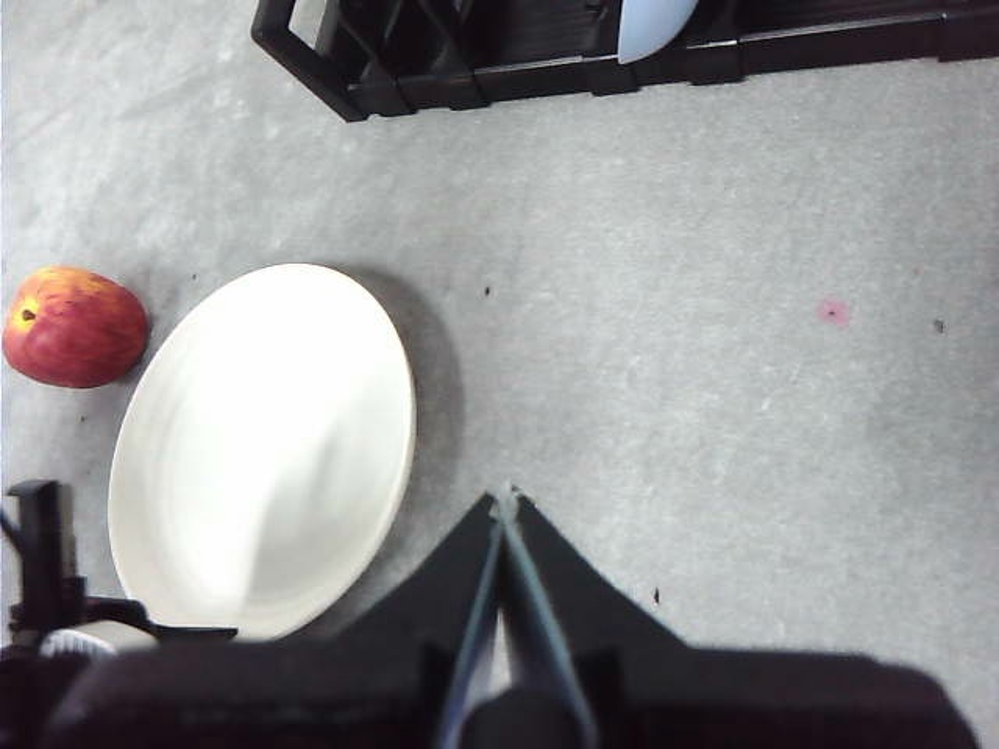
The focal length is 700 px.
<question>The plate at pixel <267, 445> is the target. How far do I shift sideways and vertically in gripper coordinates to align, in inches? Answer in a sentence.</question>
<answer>To center the plate at pixel <267, 445> on the tool axis, the gripper moves 5.4 in to the left and 4.2 in down.</answer>
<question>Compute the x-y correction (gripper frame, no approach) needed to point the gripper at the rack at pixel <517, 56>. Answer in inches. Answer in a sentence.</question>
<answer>The in-plane displacement from the gripper axis to the rack at pixel <517, 56> amounts to 0.1 in to the right and 3.6 in up.</answer>
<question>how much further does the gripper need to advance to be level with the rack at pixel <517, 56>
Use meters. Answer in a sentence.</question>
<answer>In the gripper's forward direction, the gap from the tips to the rack at pixel <517, 56> measures 0.298 m.</answer>
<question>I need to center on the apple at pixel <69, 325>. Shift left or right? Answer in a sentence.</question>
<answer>For alignment with the apple at pixel <69, 325>, the direction of travel is left.</answer>
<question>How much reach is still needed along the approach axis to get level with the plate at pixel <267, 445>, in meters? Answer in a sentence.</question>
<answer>The gripper's remaining advance to be level with the plate at pixel <267, 445> is 0.247 m.</answer>
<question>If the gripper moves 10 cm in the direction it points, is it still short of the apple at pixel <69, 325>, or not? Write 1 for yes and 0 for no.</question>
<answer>1</answer>
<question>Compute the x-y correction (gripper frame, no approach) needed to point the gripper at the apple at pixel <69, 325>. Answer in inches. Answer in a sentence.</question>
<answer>In the gripper frame, pointing the fingers straight at the apple at pixel <69, 325> calls for a shift of 10.0 in to the left and 1.9 in down.</answer>
